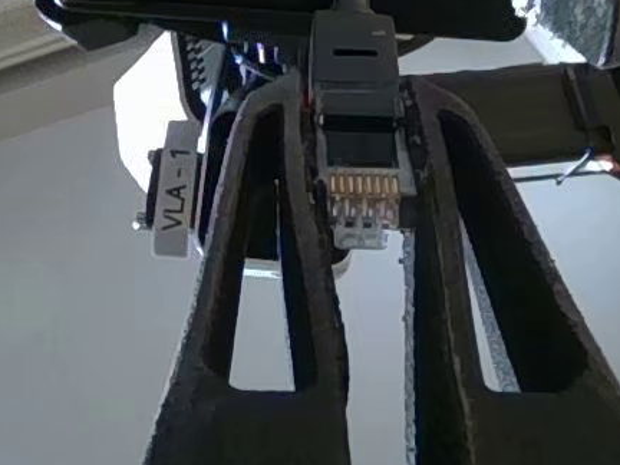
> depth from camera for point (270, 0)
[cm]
22 cm.
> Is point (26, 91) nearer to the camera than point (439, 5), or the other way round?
Point (439, 5).
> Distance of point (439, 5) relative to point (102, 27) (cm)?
8 cm.
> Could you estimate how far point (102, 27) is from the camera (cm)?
23 cm.
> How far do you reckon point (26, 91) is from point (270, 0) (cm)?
321 cm.
